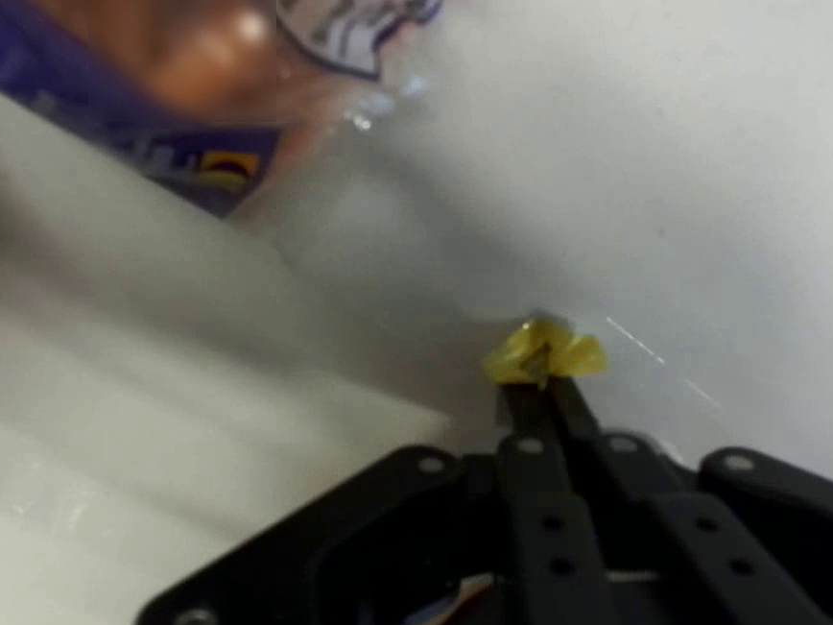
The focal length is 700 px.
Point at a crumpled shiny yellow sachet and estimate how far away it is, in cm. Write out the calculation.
Position in the image: (529, 349)
Edge pixels: (483, 367), (593, 337)
Apparent size = √((593 − 483)² + (367 − 337)²) = 114 px
True size ≈ 2.6 cm
Depth = focal length × true size / apparent size = 700 × 2.6 / 114 = 16.0 cm
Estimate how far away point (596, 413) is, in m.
0.179
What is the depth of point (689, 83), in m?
0.123
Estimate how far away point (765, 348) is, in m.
0.163
